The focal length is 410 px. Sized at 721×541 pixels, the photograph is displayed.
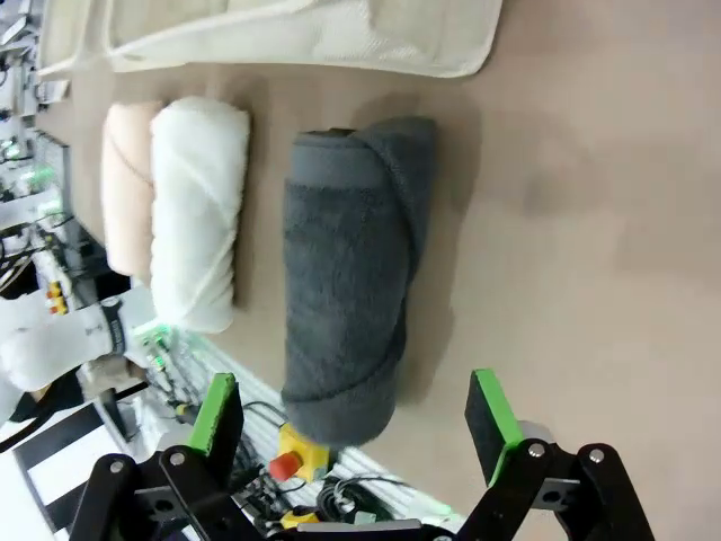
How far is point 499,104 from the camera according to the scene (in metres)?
0.211

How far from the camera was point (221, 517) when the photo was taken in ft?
0.236

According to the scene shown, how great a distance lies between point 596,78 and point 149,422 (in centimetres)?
130.4

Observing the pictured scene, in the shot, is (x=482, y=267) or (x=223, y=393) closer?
(x=223, y=393)

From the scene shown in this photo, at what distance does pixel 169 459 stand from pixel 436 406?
0.235 metres

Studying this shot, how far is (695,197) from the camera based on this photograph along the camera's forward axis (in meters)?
0.158

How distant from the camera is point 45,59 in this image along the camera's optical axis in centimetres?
39.5

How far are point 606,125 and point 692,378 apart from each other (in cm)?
15.2

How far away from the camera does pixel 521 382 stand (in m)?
0.247

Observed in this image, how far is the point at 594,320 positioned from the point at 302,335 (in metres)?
0.178

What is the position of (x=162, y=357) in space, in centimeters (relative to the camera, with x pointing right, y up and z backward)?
(-45.2, -18.0, -84.3)

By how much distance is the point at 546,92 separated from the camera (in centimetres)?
19.4

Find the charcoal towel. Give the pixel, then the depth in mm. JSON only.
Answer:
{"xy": [344, 272], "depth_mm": 222}

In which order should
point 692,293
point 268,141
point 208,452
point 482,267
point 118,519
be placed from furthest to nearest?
point 268,141 > point 482,267 > point 692,293 > point 208,452 > point 118,519

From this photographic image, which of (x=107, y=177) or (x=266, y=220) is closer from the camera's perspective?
(x=266, y=220)

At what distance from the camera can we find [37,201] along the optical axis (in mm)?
1413

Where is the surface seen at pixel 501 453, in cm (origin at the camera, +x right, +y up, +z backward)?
(3.7, -4.7, -9.8)

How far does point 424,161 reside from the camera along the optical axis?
0.220 m
